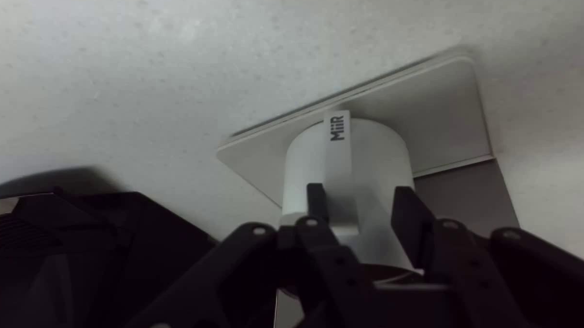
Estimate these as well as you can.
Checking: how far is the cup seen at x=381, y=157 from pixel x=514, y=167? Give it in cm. 15.9 centimeters
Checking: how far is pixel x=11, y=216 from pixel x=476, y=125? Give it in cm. 39.8 centimeters
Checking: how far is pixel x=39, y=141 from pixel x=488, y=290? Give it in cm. 34.2 centimeters
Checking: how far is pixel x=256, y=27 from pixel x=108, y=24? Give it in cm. 8.6 centimeters
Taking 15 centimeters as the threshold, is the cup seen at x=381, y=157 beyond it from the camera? yes
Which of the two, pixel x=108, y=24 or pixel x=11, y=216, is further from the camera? pixel x=11, y=216
